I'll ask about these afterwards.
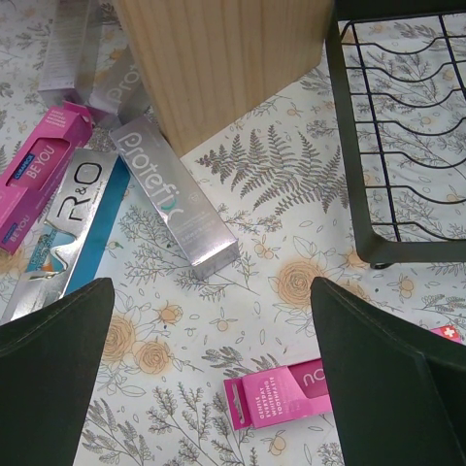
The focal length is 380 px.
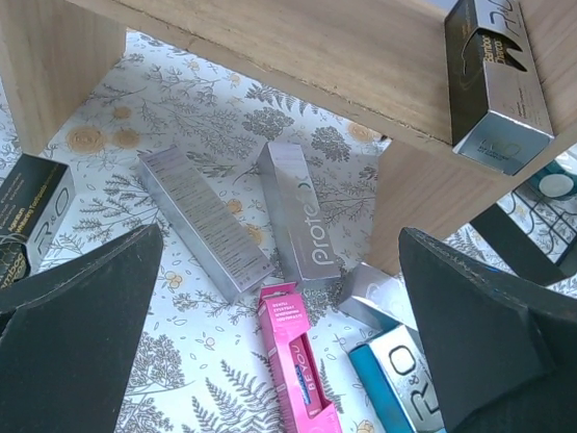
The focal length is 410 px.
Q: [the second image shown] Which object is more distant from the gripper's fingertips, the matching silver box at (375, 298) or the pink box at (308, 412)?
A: the matching silver box
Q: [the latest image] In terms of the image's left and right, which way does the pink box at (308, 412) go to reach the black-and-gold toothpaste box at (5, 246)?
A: left
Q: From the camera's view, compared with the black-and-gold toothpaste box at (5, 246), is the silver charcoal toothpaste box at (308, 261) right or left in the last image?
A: right
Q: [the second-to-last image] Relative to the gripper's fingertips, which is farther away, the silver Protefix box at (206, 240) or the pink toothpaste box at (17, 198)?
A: the pink toothpaste box
